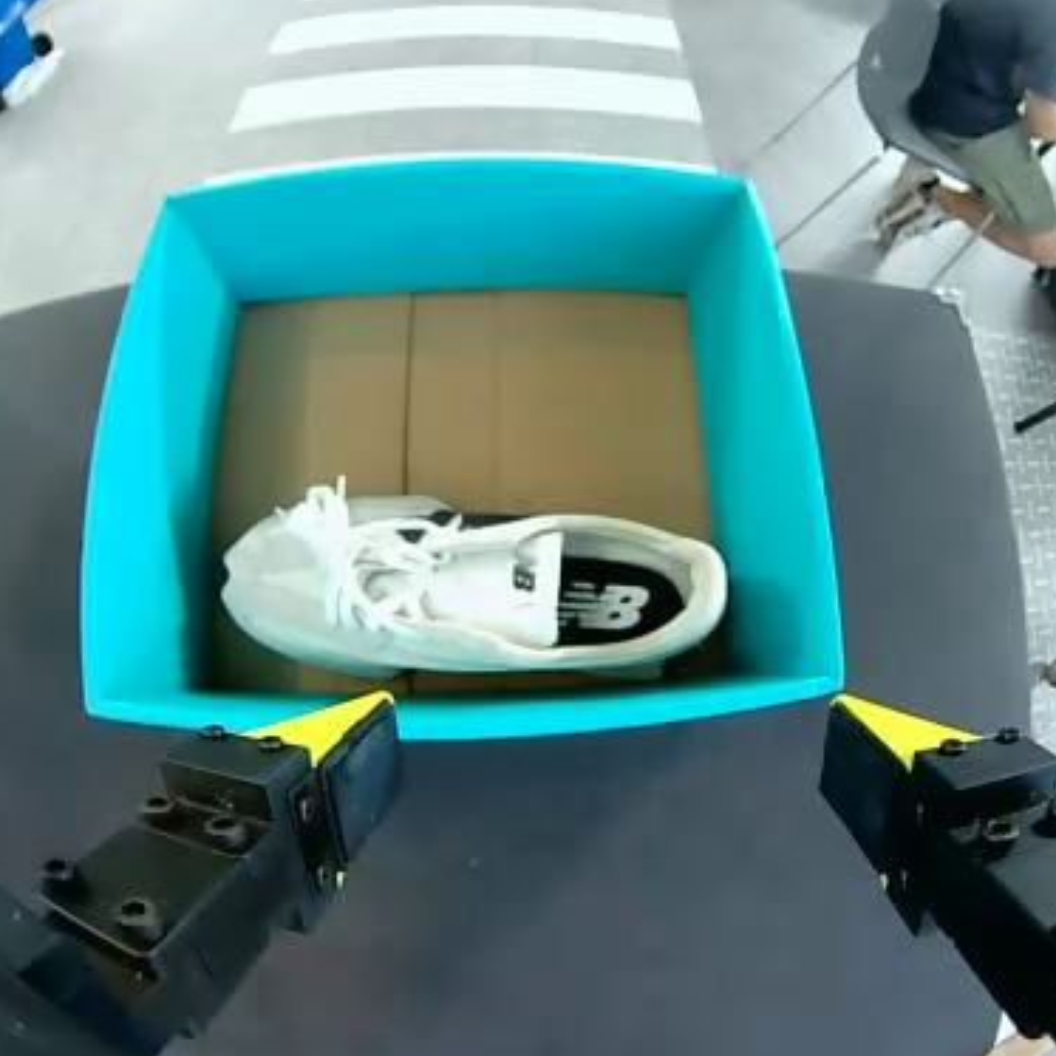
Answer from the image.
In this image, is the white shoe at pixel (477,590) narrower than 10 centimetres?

yes

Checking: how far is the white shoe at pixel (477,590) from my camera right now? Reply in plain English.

Measured from the camera, the white shoe at pixel (477,590) is 27.7 centimetres away.

